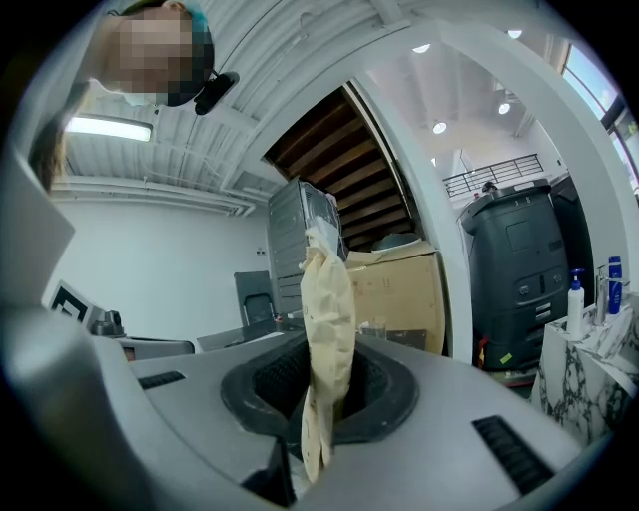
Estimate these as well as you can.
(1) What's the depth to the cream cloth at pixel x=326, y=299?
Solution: About 3 inches.
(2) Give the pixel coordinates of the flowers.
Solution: The camera can't see the flowers from here.
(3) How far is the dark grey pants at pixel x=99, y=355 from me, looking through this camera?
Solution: The camera can't see the dark grey pants from here.
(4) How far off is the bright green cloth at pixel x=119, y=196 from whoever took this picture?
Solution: This image doesn't seem to have a bright green cloth in it.
